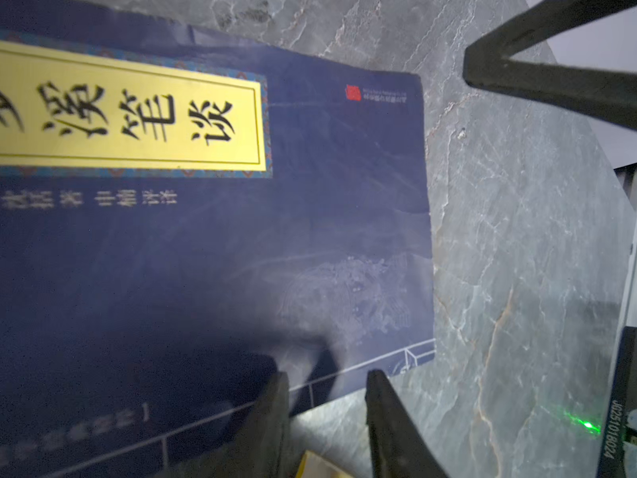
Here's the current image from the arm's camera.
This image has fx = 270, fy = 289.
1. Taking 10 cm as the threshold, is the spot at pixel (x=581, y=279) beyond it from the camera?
yes
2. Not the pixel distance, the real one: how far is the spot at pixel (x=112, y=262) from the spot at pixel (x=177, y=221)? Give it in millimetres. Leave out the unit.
21
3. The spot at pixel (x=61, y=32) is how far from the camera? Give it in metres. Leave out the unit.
0.080
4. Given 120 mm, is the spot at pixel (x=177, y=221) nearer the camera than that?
yes
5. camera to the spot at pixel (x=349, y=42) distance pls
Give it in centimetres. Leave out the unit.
13.9
